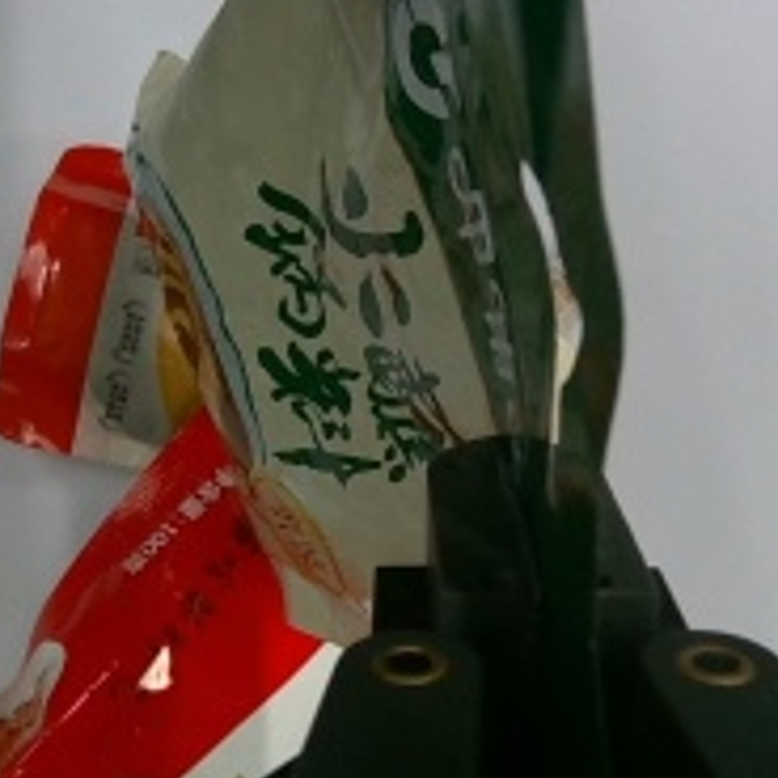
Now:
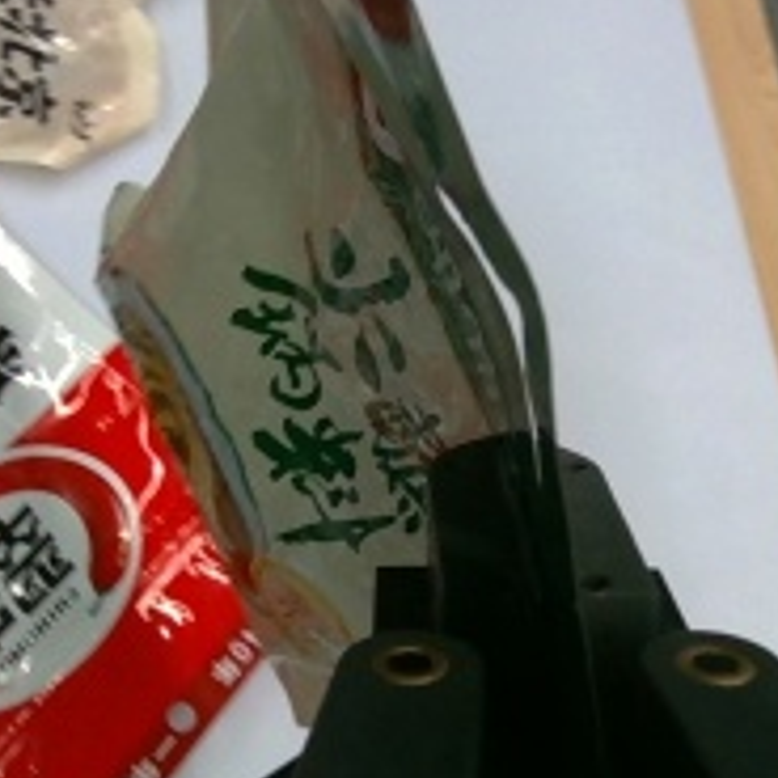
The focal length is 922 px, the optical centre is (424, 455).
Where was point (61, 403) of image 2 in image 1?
out of view
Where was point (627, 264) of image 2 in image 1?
out of view
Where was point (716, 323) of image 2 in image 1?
out of view
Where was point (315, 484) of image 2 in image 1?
moved
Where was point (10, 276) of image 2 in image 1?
hidden
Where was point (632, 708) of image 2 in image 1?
on the gripper
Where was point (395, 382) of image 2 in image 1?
moved
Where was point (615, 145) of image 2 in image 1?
out of view
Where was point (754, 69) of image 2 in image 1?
out of view
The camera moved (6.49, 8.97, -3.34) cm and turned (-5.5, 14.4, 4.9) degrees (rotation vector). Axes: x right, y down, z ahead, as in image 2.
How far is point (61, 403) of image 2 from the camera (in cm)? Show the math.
Match in image 1: out of view, so can't triangulate
Estimated depth ≈ 28.6 cm
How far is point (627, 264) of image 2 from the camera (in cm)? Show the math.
Match in image 1: out of view, so can't triangulate
Estimated depth ≈ 41.1 cm
